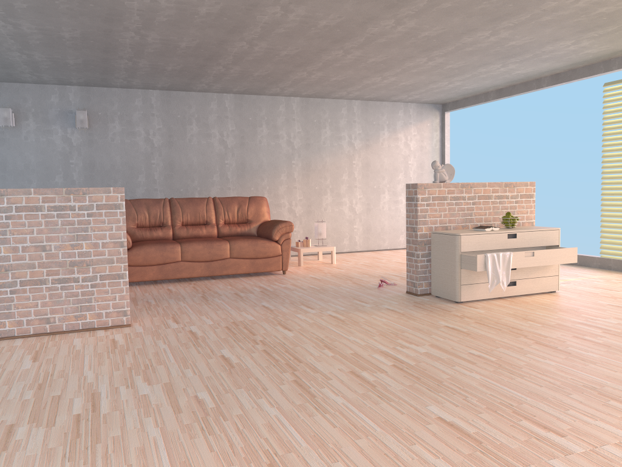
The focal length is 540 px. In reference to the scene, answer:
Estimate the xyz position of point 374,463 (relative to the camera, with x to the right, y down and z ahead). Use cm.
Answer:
(23, 83, 196)

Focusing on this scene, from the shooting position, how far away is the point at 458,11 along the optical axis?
4.50 meters

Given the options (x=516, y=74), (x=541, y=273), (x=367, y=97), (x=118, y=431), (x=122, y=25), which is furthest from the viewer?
(x=367, y=97)

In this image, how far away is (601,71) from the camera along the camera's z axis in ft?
21.0

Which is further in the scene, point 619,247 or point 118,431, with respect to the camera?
point 619,247

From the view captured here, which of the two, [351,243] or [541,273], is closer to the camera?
[541,273]

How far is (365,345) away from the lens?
3.48 meters

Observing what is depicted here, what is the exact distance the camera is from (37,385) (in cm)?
284

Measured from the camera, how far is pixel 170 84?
7.21 metres

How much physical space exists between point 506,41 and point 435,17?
1.18m

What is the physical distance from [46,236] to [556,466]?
347cm

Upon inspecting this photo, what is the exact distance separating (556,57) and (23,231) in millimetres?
5724

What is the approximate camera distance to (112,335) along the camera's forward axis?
385 centimetres

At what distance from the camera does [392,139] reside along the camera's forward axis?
9.00 m

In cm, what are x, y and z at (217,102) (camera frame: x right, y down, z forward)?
(-136, -192, 788)

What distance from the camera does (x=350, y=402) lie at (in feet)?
8.31

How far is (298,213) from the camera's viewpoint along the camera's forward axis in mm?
8453

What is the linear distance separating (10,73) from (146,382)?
203 inches

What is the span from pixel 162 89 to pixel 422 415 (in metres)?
6.37

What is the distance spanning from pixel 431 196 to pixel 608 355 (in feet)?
7.36

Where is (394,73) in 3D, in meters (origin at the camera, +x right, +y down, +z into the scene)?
(1.06, -2.02, 6.82)

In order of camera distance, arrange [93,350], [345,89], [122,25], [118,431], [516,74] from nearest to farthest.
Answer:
[118,431]
[93,350]
[122,25]
[516,74]
[345,89]

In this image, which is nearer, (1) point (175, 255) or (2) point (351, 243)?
(1) point (175, 255)
